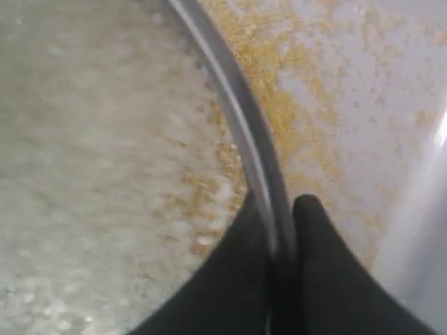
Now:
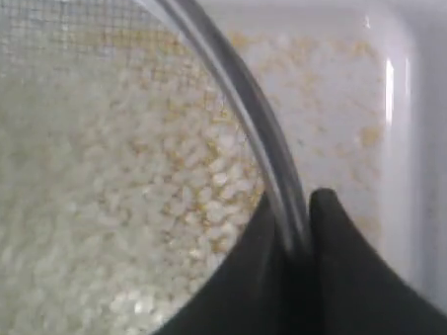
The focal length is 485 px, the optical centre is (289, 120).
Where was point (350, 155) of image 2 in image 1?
[404, 132]
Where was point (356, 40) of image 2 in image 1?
[443, 27]
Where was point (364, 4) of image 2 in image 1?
out of view
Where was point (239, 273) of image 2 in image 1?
on the gripper
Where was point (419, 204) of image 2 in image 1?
out of view
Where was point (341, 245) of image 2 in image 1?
on the gripper
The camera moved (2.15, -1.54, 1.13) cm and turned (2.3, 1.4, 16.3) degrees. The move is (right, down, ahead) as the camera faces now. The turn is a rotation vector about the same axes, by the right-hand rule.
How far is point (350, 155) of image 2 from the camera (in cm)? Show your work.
Match in image 1: (404, 132)
Lens distortion: small
Corrected for the turn = (404, 132) rotated by (-2.3, -1.4, -16.3) degrees = (393, 120)
Disparity in x = 393 - 350 = 43 px
Pixels from centre = 393 - 289 = 104 px
Depth = (focal length × move right - pixels from centre × move ahead) / disparity = (485 × 2.15 - 104 × 1.13) / 43 = (1042.75 - 117.52) / 43 = 925.23 / 43 = 21.5 cm
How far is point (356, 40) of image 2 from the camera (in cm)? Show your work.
Match in image 1: (443, 27)
Lens distortion: small
Corrected for the turn = (443, 27) rotated by (-2.3, -1.4, -16.3) degrees = (400, 10)
Disparity in x = 400 - 356 = 44 px
Pixels from centre = 400 - 289 = 111 px
Depth = (focal length × move right - pixels from centre × move ahead) / disparity = (485 × 2.15 - 111 × 1.13) / 44 = (1042.75 - 125.43) / 44 = 917.32 / 44 = 20.8 cm
